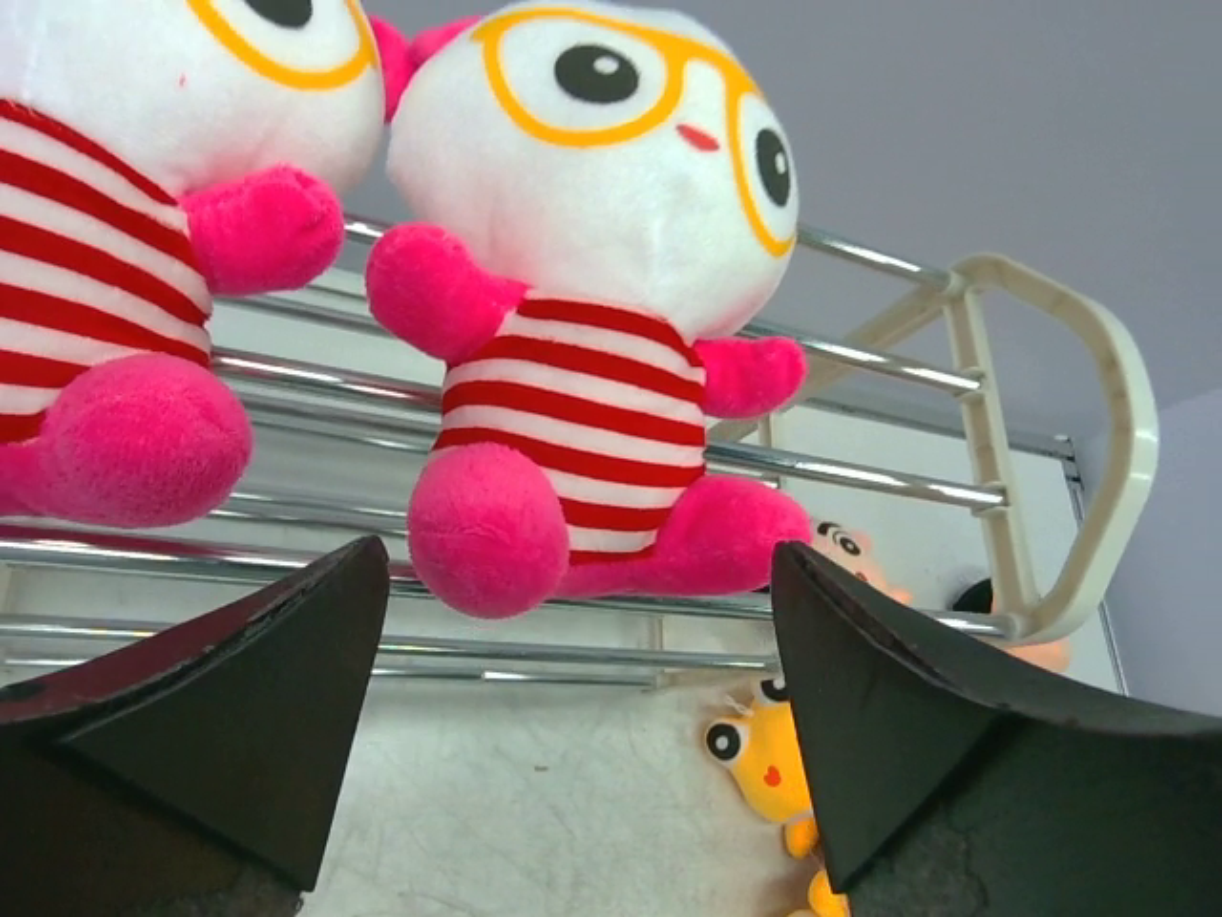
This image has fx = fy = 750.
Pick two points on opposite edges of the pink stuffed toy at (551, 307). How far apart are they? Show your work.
True size ≈ 11.2 cm
Edges: (374, 315), (767, 298)
Size in pixels = √((767 − 374)² + (315 − 298)²) = 393 px
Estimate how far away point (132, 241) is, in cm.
16.0
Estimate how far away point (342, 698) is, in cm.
12.4
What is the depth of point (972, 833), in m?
0.068
